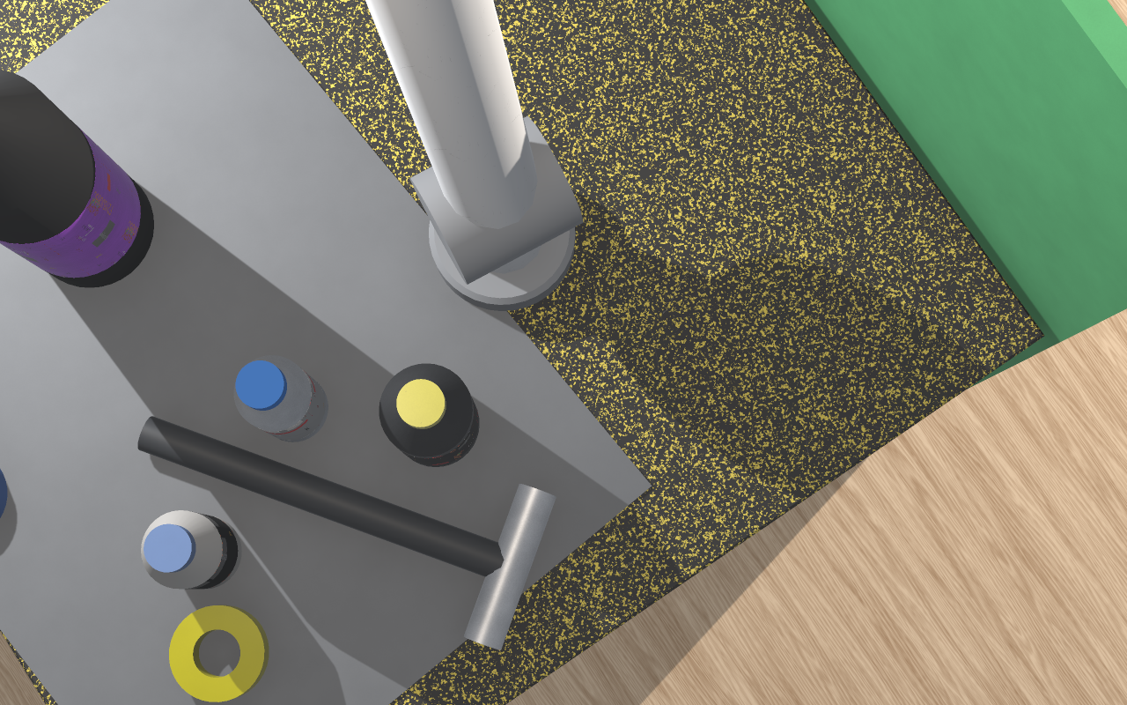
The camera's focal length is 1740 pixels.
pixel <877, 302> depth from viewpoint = 122 cm.
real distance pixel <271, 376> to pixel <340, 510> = 14 cm.
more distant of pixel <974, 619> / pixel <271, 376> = Pixel <974, 619>.
